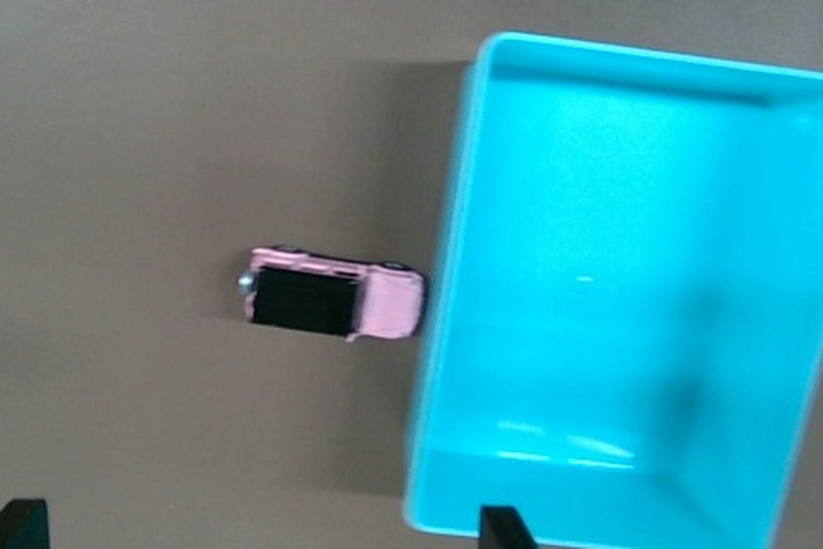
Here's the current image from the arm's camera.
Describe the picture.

A small pink toy car with a black roof sits beside an empty bright blue plastic bin on a plain grey-brown surface, with dark gripper tips at the bottom edge.

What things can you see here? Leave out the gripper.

toy car, blue bin

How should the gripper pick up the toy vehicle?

Close the fingers gently across its two long sides and lift it straight up, taking care not to bump the bin.

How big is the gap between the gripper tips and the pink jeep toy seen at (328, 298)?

34.5cm.

